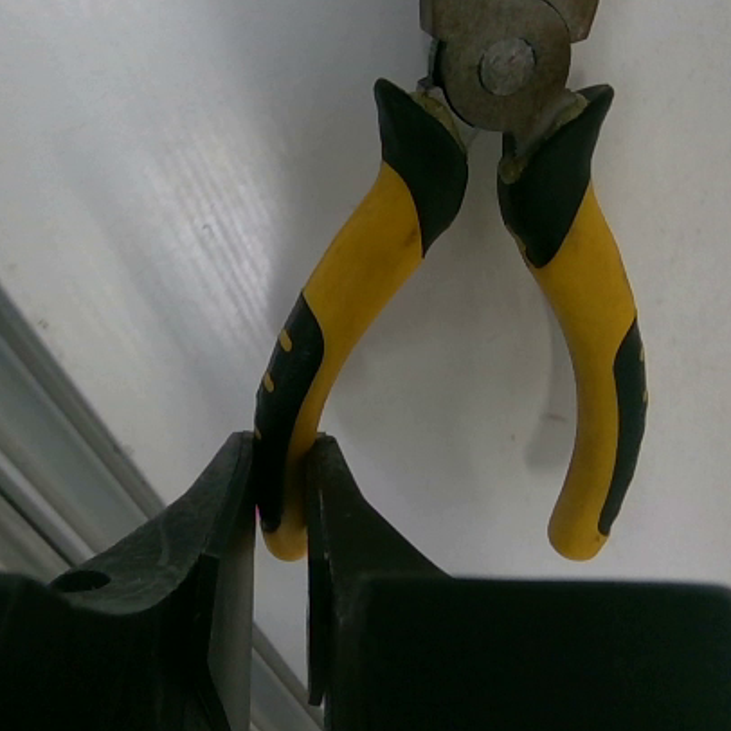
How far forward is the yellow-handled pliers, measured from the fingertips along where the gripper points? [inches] 0.5
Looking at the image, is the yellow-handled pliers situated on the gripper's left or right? right
